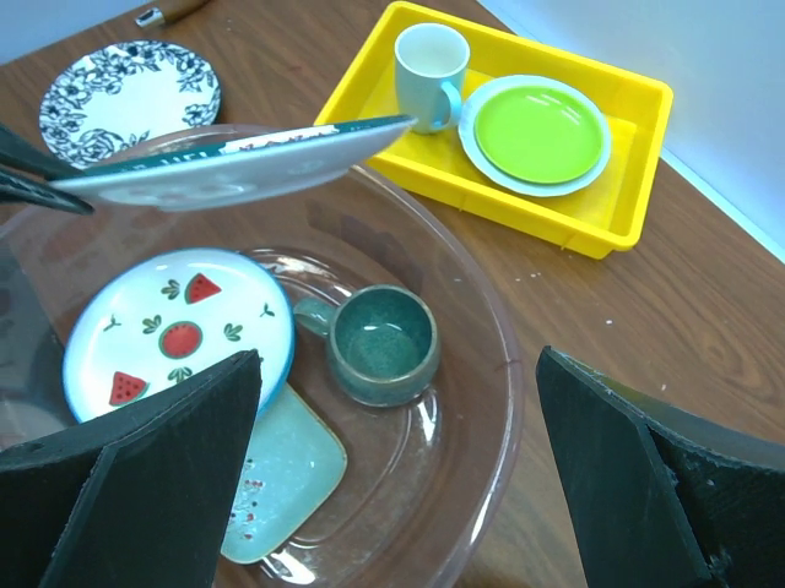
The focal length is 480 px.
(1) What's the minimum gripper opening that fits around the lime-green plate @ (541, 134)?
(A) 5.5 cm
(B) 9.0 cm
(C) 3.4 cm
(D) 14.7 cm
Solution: D
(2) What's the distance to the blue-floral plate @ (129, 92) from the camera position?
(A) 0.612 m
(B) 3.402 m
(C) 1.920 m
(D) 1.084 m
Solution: A
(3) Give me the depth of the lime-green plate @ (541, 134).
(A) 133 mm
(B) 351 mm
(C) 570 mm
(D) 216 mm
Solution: C
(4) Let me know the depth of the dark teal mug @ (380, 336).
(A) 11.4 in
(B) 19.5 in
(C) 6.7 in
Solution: B
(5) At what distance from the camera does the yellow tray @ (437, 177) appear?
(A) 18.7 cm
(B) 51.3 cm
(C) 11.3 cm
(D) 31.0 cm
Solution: B
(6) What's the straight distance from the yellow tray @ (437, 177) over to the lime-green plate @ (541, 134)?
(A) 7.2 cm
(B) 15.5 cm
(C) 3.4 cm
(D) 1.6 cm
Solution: B
